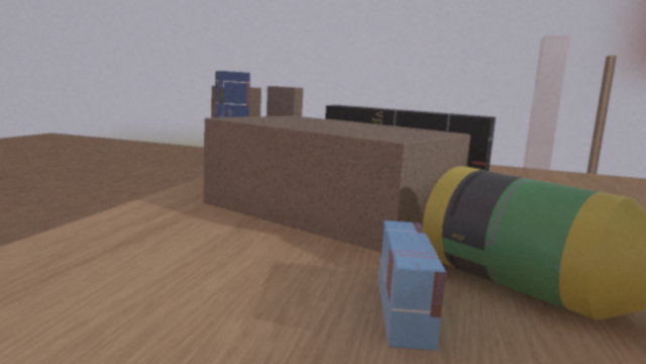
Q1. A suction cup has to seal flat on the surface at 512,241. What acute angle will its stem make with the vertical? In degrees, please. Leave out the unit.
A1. 83

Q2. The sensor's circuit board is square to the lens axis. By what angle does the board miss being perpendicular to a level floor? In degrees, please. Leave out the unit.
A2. 11

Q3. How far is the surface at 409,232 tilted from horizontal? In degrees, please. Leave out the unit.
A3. 0

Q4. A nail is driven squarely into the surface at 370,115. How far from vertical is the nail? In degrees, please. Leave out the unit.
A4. 90

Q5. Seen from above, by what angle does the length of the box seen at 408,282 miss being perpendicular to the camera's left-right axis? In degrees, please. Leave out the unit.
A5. 2

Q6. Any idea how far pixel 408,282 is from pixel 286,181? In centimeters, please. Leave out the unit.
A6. 20

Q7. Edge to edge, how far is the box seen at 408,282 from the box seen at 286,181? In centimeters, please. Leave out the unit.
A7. 5

